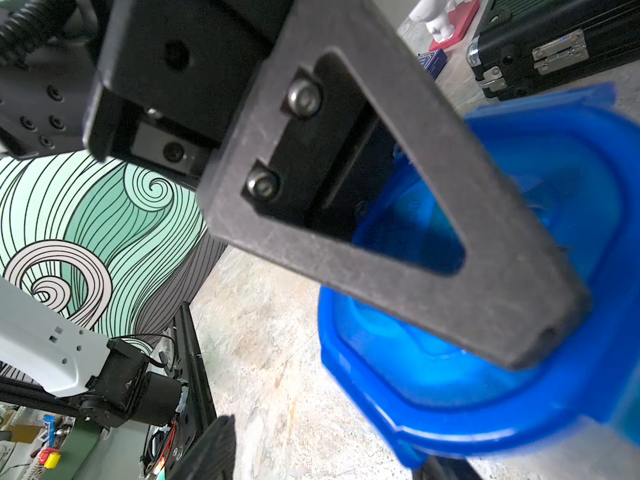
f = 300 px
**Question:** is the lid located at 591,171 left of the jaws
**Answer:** no

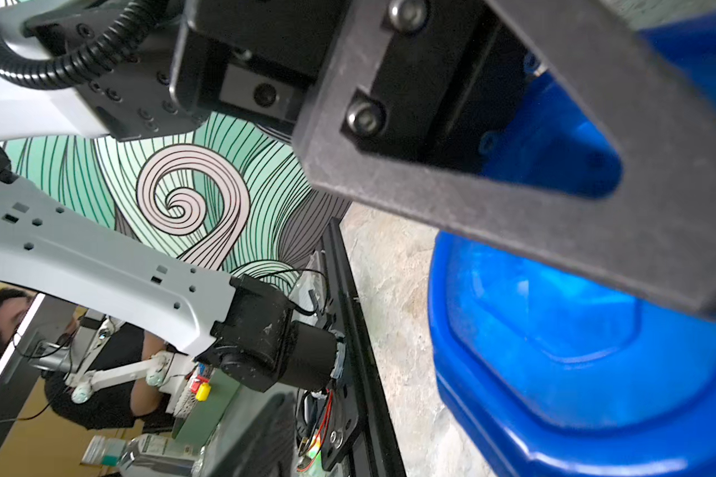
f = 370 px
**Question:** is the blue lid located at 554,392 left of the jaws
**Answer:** no

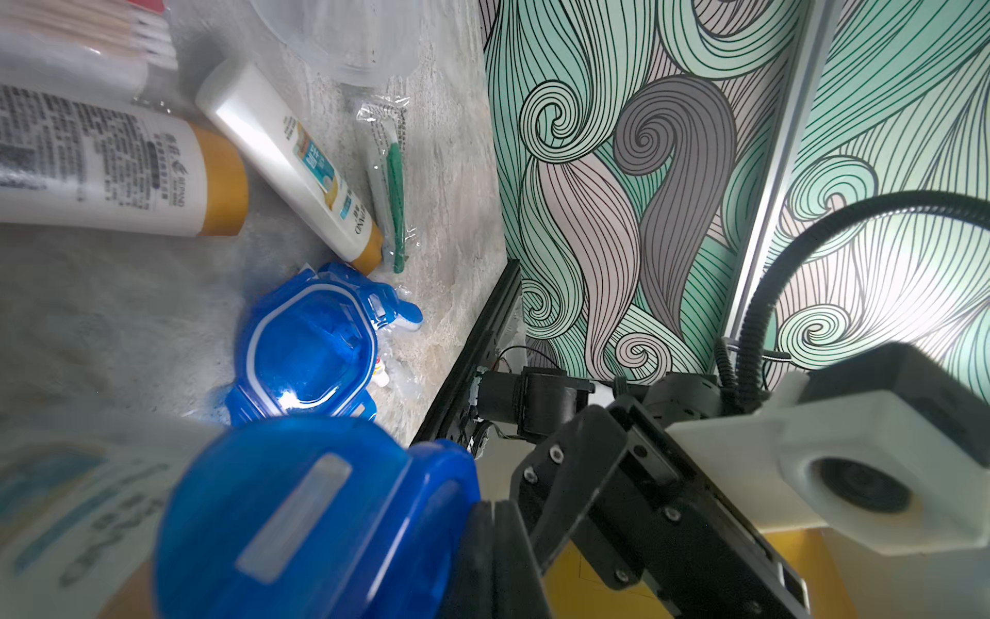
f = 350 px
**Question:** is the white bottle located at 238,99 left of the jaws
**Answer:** yes

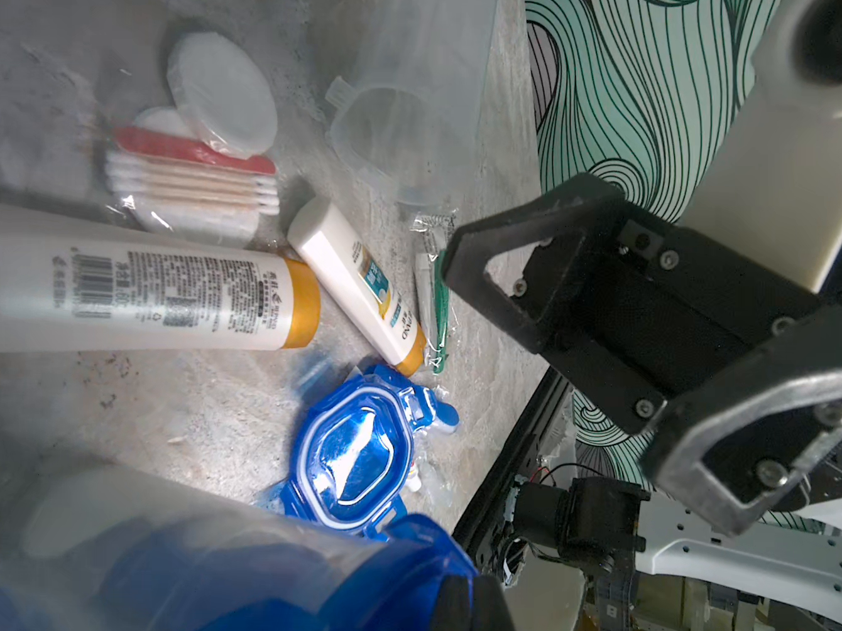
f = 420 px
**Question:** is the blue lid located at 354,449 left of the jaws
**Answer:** yes

